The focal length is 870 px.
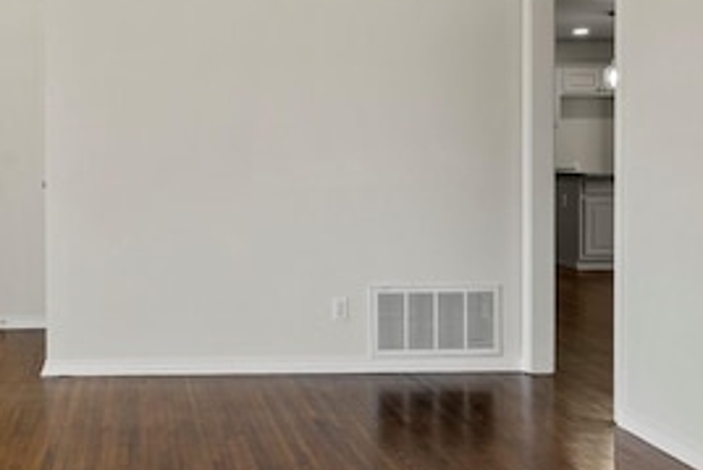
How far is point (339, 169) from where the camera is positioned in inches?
185

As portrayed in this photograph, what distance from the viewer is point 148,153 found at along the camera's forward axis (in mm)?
4444

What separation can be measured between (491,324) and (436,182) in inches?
32.6

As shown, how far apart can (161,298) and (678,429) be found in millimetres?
2403

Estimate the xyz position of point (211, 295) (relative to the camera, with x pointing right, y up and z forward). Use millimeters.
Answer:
(-758, -317, 4609)

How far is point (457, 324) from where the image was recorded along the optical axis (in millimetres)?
4970

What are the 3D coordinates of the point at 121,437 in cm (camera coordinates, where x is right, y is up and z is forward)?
(-96, -84, 360)

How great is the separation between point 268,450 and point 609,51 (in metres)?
8.04

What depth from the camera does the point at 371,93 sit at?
4699 mm

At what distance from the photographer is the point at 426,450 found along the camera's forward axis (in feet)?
12.1

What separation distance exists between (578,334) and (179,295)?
110 inches

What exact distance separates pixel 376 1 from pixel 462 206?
1200 mm

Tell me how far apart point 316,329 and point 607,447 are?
1.53 m

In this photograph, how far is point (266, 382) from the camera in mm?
4564

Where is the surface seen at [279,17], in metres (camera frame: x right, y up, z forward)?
(-0.39, 1.16, 4.54)

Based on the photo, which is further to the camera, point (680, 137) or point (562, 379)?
point (562, 379)

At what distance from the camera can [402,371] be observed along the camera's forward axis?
4.91 meters

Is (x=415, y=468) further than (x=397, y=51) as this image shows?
No

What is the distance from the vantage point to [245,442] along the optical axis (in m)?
3.64

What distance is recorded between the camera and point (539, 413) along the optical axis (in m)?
4.30
